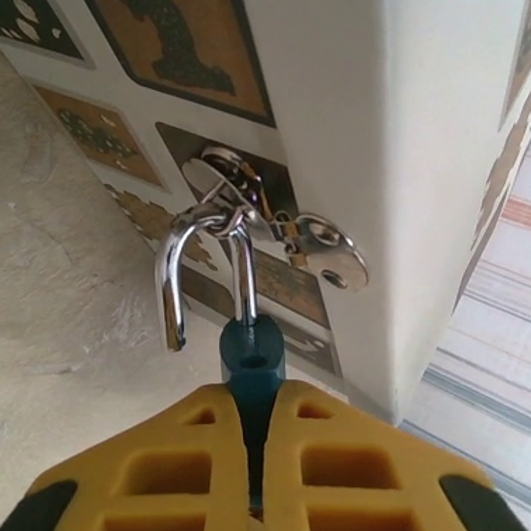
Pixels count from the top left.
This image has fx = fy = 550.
Q1. Distance of the silvery shackle seen at 243,276 from the lens? No need to be exact.
A1. 9 centimetres

Q2. My camera shows the silvery shackle seen at 243,276; should I move up or down in this frame to point straight at it?
A2. up

